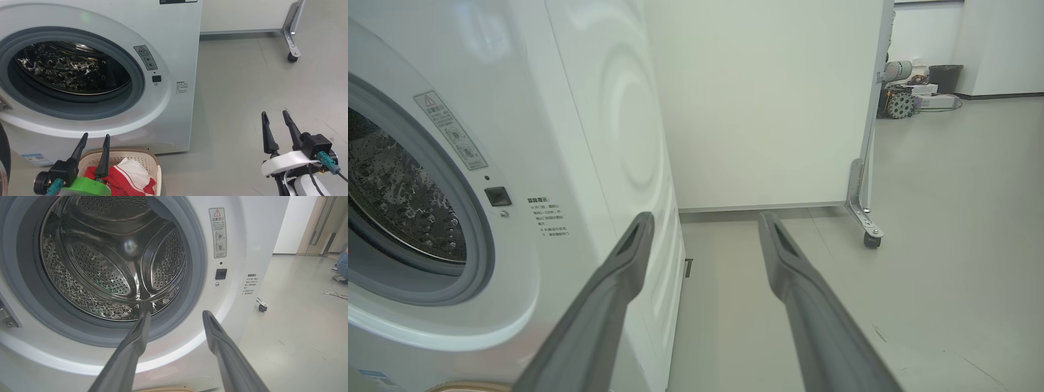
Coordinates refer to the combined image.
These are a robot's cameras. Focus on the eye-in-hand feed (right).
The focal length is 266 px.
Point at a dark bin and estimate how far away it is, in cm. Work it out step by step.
Position in the image: (946, 79)
Opposite edges: (927, 78), (958, 79)
Apparent size = sqrt((958 - 927)**2 + (79 - 78)**2) = 31 px
Real size ~ 28.5 cm
Depth = focal length * real size / apparent size = 266 * 28.5 / 31 = 244.5 cm
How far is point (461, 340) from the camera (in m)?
0.40
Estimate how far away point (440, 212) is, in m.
0.49
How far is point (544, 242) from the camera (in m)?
0.28
